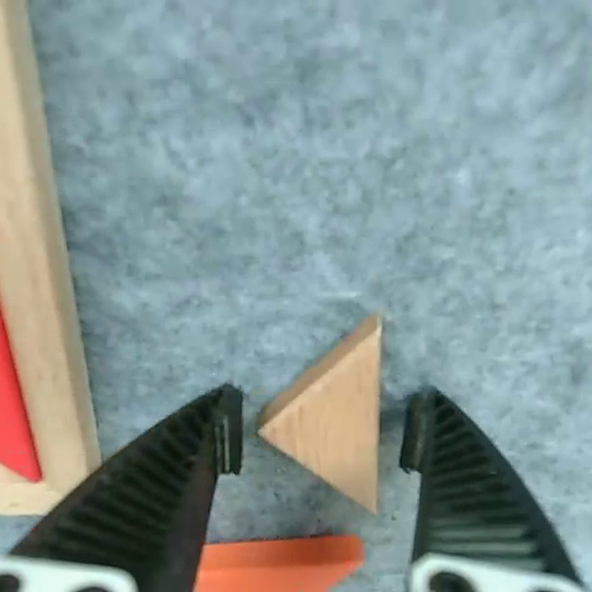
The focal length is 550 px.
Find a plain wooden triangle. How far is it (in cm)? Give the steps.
Pixel: (322, 419)
Endpoints: (263, 411), (378, 414)
Apparent span = sqrt((378 - 263)**2 + (414 - 411)**2) = 115 px
Actual span ~ 2.4 cm
Depth = focal length * actual span / apparent span = 550 * 2.4 / 115 = 11.5 cm
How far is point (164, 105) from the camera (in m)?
0.087
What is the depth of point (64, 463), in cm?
11.3
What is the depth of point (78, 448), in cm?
11.1
